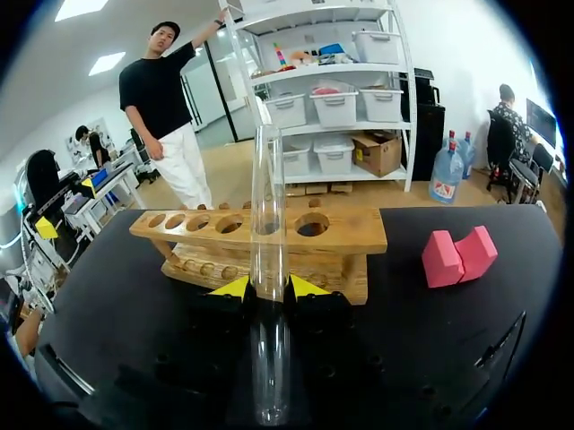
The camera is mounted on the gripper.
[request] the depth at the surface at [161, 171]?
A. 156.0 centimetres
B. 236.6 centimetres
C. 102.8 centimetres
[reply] C
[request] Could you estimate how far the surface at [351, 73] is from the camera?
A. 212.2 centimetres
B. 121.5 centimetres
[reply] B
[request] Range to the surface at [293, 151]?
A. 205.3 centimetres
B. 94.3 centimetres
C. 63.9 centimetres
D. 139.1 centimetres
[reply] D
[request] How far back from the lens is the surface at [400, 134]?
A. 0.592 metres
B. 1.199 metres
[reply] B
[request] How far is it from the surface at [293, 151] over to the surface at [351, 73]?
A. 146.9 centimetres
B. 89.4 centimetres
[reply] B
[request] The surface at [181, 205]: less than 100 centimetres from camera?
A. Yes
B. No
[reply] B
